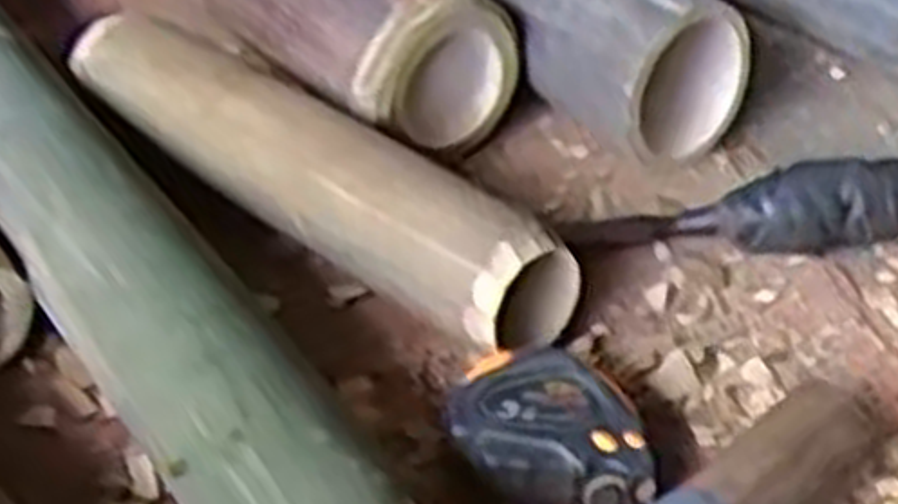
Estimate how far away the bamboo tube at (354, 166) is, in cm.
59.8
